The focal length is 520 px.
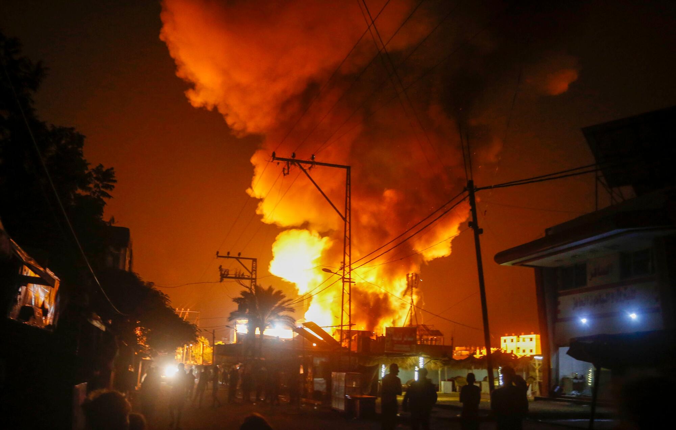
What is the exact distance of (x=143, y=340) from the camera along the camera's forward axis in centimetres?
2891

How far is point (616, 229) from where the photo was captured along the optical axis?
1870cm

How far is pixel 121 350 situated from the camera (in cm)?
2734

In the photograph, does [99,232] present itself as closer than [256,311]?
Yes

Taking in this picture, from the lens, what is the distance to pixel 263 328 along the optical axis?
4025 centimetres

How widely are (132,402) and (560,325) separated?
19034 mm

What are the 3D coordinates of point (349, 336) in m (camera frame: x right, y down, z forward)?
(0.57, 5.97, 25.59)

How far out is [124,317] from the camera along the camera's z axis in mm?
21906

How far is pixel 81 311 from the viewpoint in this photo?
47.9ft

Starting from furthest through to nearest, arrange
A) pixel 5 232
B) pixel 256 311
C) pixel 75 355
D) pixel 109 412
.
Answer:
pixel 256 311, pixel 75 355, pixel 5 232, pixel 109 412

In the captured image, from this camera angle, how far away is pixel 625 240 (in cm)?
1959

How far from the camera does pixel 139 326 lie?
23438mm

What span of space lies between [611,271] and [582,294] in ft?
6.39

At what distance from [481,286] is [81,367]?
1248cm

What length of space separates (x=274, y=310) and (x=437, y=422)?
25129 millimetres

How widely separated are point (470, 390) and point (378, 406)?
15424 millimetres

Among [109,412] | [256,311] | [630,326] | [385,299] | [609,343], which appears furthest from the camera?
[385,299]

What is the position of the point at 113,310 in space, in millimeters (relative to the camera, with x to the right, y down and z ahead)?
(-8561, 3633, 19953)

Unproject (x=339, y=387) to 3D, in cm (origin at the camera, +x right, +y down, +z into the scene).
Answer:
(4, 646, 1962)

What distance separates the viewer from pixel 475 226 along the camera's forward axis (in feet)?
54.3

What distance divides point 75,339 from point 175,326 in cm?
1045

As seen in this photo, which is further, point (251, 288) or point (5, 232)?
point (251, 288)

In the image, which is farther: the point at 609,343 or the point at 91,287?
the point at 91,287
